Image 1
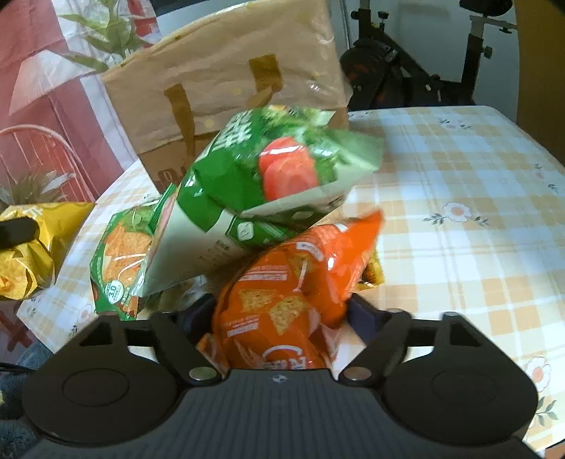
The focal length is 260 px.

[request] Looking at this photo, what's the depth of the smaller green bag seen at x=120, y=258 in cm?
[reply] 19.3
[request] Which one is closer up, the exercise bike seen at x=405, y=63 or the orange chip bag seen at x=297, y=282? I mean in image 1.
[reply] orange chip bag
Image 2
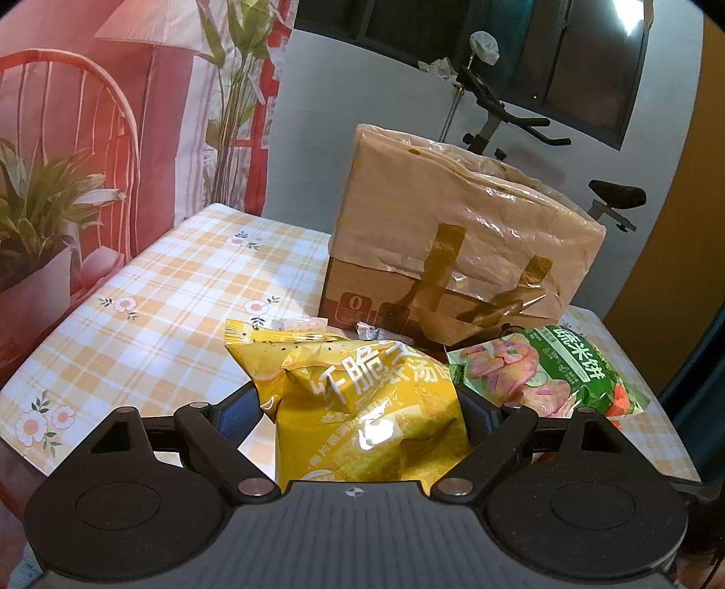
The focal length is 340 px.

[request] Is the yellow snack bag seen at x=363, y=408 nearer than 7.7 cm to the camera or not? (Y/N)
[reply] N.
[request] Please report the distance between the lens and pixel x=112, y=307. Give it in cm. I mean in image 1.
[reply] 17.3
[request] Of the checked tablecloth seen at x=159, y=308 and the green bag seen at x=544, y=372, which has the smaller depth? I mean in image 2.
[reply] green bag
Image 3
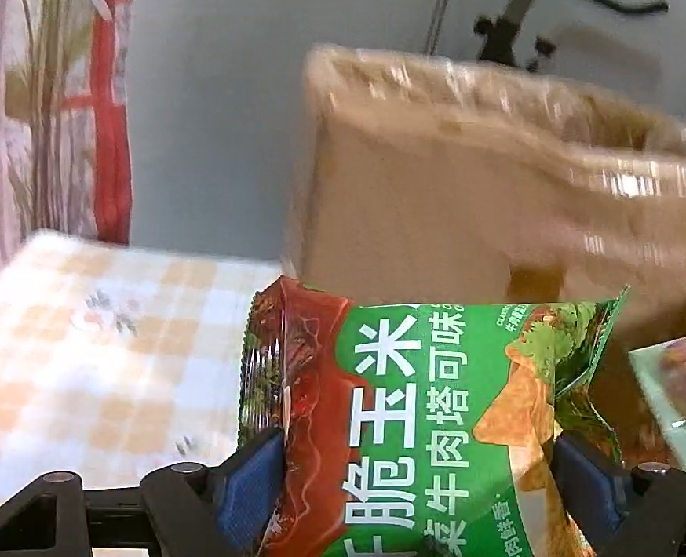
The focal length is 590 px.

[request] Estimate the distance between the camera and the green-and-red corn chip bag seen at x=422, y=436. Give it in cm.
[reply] 11.8
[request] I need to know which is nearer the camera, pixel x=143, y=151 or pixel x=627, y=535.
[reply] pixel x=627, y=535
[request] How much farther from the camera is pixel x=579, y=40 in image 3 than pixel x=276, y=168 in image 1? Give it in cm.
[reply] 130.8
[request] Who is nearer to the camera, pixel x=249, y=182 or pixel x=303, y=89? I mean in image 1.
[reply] pixel x=249, y=182
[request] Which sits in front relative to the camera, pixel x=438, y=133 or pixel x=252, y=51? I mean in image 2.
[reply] pixel x=252, y=51
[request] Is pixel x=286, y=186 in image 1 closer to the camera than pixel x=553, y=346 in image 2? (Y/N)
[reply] Y.
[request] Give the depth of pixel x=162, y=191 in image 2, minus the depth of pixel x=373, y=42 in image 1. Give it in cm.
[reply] -47.8
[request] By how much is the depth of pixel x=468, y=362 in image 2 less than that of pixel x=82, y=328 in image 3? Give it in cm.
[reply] 13.8
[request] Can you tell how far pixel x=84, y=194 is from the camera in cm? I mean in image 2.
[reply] 30.8
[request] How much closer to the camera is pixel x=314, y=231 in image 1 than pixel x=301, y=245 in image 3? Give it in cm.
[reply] 13.0
